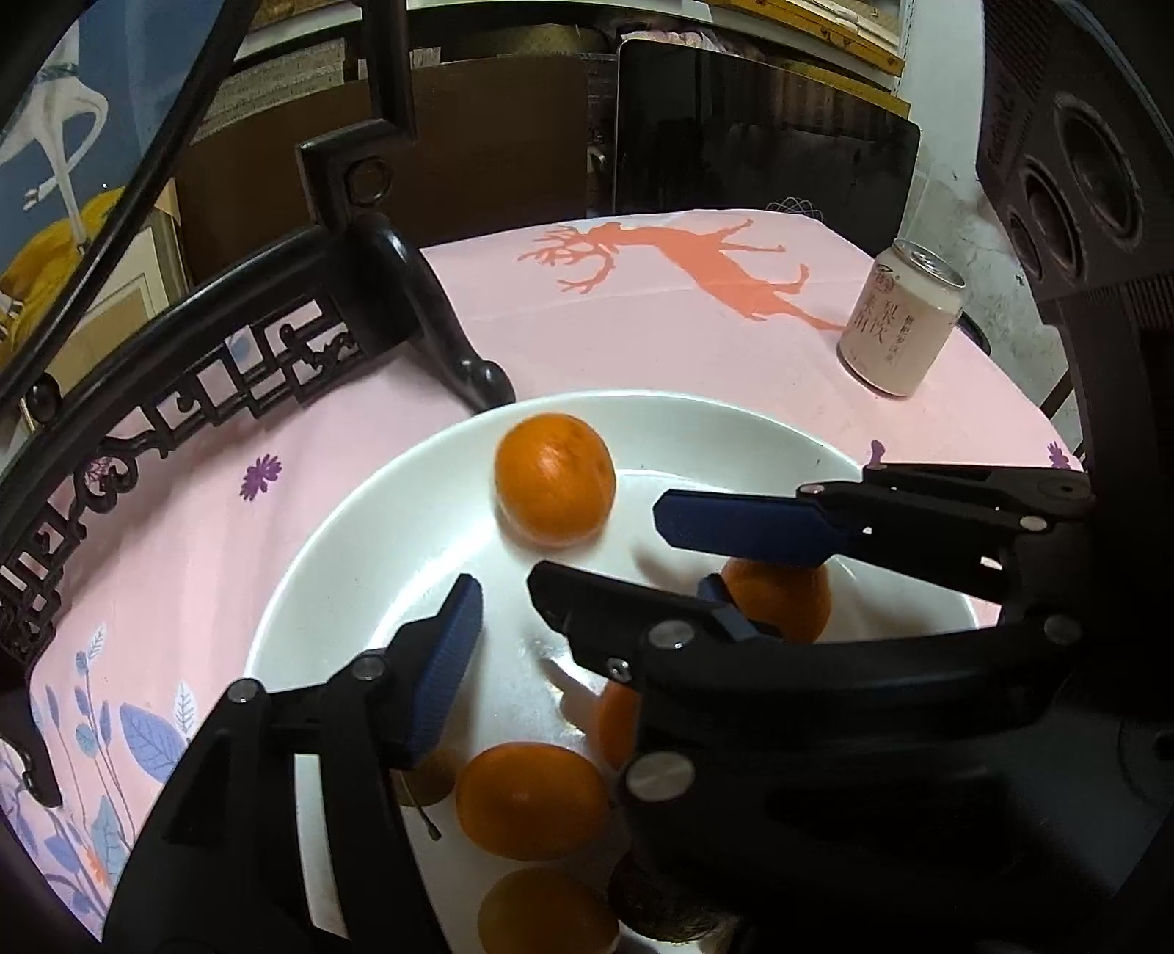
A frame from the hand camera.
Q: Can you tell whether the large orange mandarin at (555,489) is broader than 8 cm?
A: no
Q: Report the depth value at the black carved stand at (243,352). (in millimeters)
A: 159 mm
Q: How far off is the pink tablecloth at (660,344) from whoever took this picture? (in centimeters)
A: 25.1 cm
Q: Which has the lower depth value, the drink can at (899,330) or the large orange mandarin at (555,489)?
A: the large orange mandarin
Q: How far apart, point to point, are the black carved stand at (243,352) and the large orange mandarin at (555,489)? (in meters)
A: 0.162 m
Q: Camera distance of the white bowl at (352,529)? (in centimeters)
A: 13.5 cm
